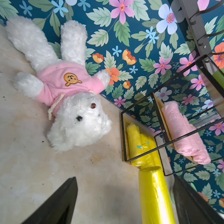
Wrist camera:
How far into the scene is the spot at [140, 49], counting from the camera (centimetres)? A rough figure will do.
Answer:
Approximately 44cm
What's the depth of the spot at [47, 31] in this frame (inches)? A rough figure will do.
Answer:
Approximately 16in
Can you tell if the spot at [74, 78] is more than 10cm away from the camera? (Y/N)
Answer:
Y
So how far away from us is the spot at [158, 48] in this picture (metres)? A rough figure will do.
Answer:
Approximately 0.44m
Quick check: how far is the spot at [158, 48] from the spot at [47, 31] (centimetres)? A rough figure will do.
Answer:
Approximately 36cm
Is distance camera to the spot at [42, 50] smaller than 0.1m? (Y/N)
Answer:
N
